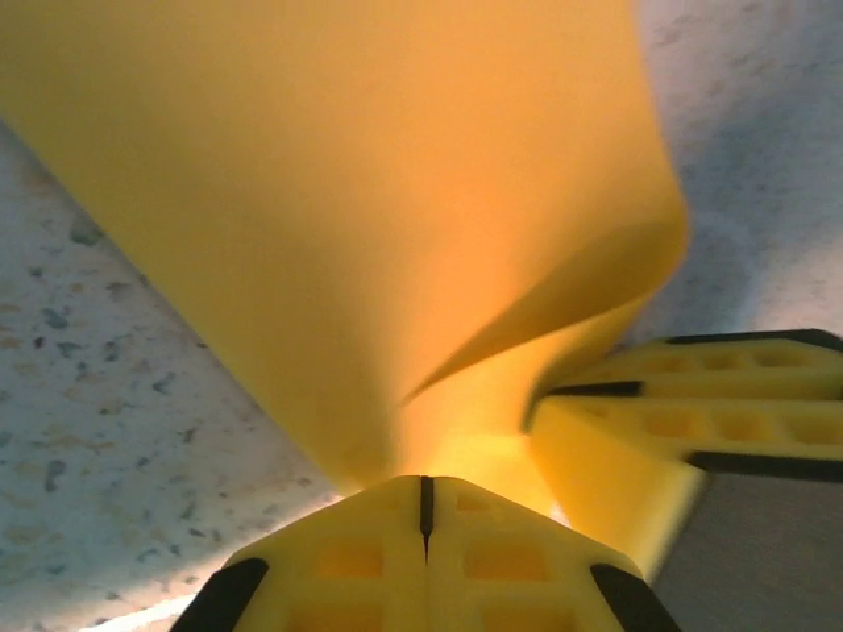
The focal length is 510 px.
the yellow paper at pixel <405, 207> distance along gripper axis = 1.5 centimetres
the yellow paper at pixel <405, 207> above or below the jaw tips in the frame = above
